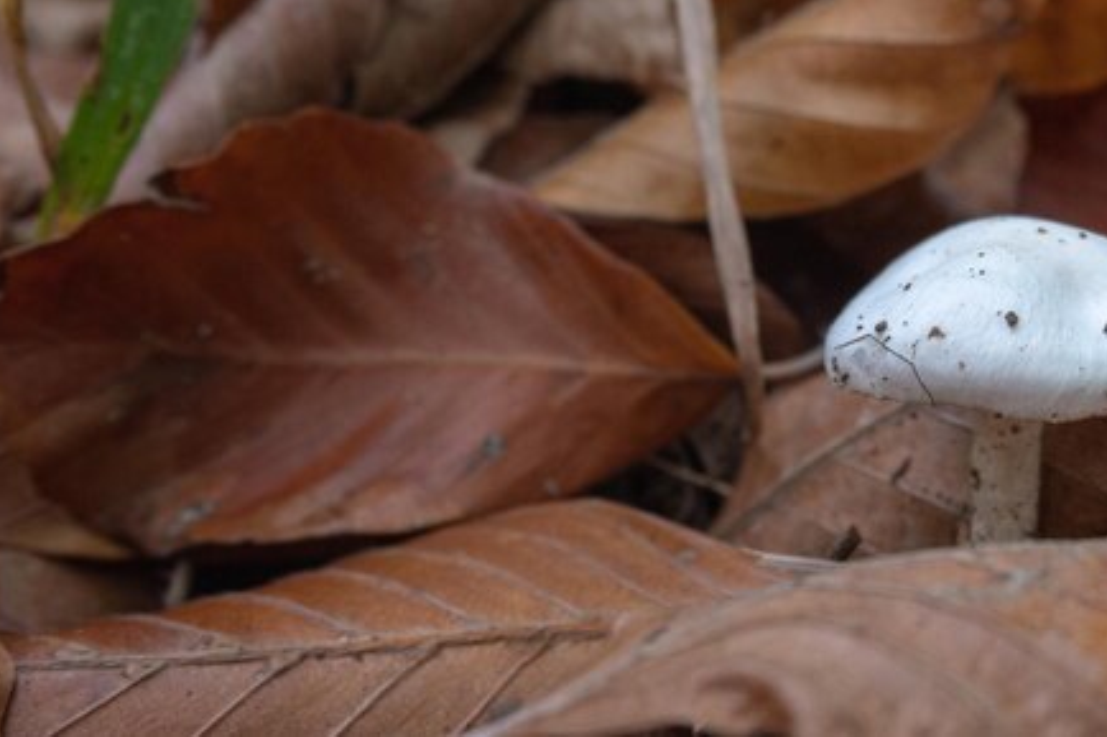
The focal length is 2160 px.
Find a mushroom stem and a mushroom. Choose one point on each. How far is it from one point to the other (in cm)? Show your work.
Mushroom stem: pixel (1003, 480), depth ≈ 21.0 cm
Mushroom: pixel (1019, 345), depth ≈ 19.2 cm
Offset across the image ≈ 1.4 cm
Depth offset = 21.0 - 19.2 = 1.8 cm
Total distance = √(offset across the image² + depth offset²) = √(1.4² + 1.8²) = 2.3 cm
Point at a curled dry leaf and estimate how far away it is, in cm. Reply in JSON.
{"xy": [919, 59], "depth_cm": 24.5}
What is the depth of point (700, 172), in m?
0.246
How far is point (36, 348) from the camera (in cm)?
22.9
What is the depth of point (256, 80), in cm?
26.7
